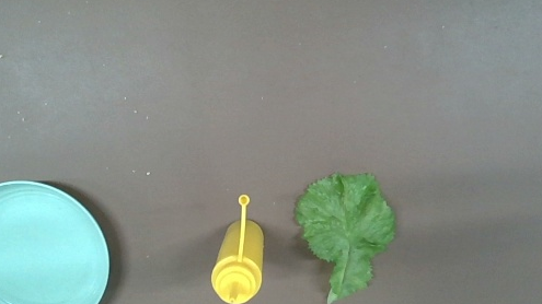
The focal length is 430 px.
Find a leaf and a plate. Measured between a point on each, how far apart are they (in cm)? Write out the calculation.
Leaf: pixel (346, 217), depth ≈ 52.6 cm
Plate: pixel (26, 254), depth ≈ 53.1 cm
Difference in the image plane ≈ 40.5 cm
Depth difference = 53.1 - 52.6 = 0.5 cm
Distance = sqrt(difference in the image plane^2 + depth difference^2) = sqrt(40.5^2 + 0.5^2) = 40.5 cm
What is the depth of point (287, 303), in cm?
55.1
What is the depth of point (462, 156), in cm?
52.7
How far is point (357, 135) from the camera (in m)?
0.52
